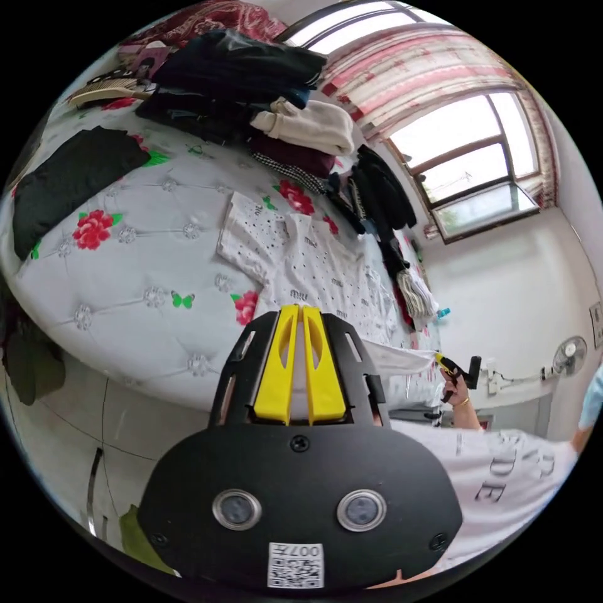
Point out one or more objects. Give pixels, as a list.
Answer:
- white printed tee [495,477]
- bed [132,264]
- window [468,166]

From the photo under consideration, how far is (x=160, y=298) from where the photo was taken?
0.210m

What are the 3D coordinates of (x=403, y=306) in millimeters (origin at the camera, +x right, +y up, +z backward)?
(584, 5, -949)

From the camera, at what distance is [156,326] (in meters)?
0.197

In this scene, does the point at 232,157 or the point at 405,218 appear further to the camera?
the point at 405,218

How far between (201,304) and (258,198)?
0.308 meters

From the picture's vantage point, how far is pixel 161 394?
185mm

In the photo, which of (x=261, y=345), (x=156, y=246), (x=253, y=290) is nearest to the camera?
(x=261, y=345)

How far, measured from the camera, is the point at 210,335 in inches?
9.88

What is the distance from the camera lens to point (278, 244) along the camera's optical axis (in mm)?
400

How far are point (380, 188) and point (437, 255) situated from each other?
7.200 ft

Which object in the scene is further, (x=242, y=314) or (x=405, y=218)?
(x=405, y=218)

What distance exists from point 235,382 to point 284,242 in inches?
15.45

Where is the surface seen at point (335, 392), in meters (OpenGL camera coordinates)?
(0.013, -0.036, -0.068)

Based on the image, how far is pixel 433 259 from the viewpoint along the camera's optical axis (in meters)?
2.025

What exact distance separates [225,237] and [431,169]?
258.6 centimetres

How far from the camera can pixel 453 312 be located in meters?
1.699

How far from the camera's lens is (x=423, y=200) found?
5.568 ft
